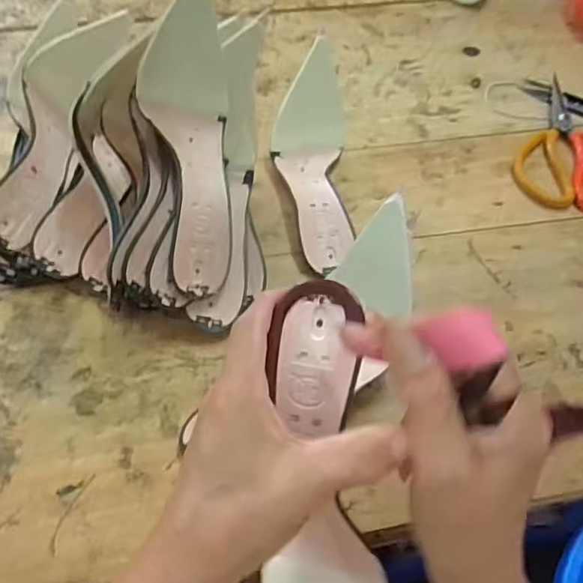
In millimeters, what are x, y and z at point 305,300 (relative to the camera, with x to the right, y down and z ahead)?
(7, 5, 300)

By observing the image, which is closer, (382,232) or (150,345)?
(382,232)

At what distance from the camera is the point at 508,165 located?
0.576m

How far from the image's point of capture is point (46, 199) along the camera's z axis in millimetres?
468

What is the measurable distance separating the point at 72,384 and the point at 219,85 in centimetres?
25.8

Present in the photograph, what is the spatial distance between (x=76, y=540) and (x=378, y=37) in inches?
24.00

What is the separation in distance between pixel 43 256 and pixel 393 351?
32.2 centimetres

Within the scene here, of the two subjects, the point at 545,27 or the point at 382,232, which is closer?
the point at 382,232

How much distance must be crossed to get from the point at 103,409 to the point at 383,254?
0.237 meters

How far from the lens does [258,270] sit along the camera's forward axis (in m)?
0.474

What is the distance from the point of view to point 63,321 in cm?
46.5

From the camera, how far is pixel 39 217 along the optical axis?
462mm

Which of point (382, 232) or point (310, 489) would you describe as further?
point (382, 232)

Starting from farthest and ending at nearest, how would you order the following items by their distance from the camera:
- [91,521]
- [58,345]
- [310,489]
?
[58,345]
[91,521]
[310,489]

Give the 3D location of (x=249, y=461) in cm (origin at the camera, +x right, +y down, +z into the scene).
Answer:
(-1.8, 7.2, 24.4)

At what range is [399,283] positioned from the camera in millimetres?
404

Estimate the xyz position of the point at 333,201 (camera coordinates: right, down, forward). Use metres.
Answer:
(0.038, -0.081, 0.519)

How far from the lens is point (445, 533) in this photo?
248 millimetres

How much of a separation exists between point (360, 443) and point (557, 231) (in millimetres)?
383

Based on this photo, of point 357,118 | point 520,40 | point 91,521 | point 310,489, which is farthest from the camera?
point 520,40

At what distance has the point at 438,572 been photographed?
254 millimetres

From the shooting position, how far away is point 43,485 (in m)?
0.396

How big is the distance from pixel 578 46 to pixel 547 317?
1.315ft
